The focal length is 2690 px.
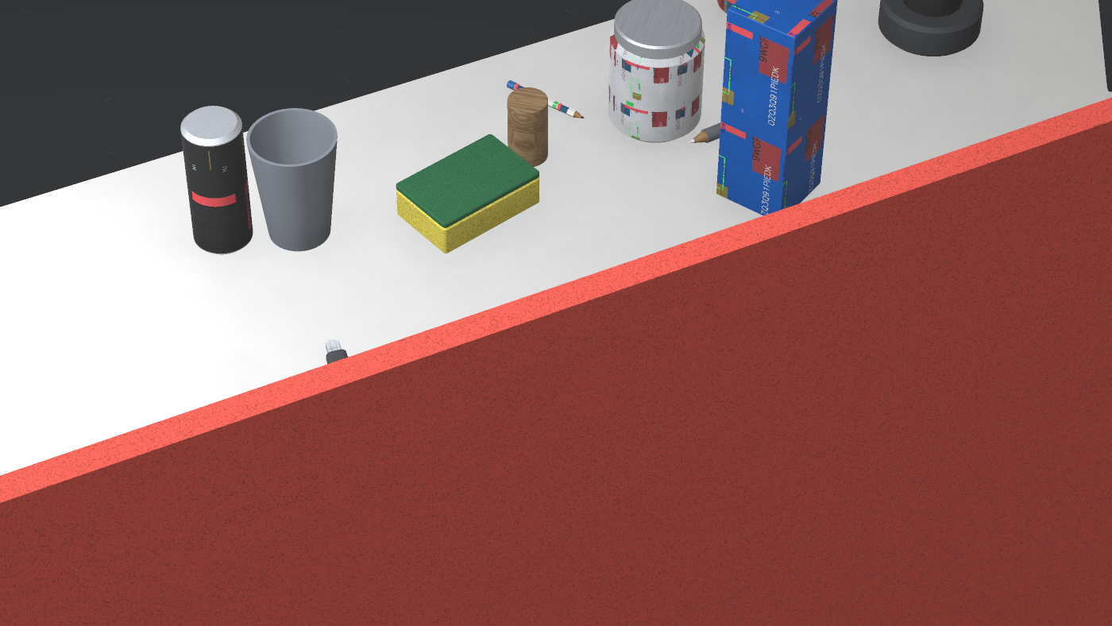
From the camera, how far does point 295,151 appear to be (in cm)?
239.3

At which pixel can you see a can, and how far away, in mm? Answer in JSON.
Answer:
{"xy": [217, 179], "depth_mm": 2327}

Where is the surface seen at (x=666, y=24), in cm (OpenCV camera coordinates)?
(10.0, -26.3, 245.0)

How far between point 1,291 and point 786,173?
701 mm

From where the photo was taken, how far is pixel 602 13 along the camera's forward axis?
3.96 meters

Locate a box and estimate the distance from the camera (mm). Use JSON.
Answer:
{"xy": [774, 101], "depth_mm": 2337}

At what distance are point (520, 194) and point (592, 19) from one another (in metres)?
1.57

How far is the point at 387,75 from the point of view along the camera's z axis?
12.629ft

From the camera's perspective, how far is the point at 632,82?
2.46 m

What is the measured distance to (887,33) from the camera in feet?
8.56

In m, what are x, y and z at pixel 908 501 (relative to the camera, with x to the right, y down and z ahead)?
(0.252, 0.135, 1.921)

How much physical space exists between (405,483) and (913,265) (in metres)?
0.36

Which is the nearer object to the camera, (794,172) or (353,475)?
(353,475)

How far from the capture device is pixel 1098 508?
2046 mm

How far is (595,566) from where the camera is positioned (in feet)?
5.90

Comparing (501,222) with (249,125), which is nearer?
(501,222)

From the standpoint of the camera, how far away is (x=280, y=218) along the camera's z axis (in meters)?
2.37

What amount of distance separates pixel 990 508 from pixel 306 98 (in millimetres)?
2005

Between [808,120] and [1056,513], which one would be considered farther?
[808,120]
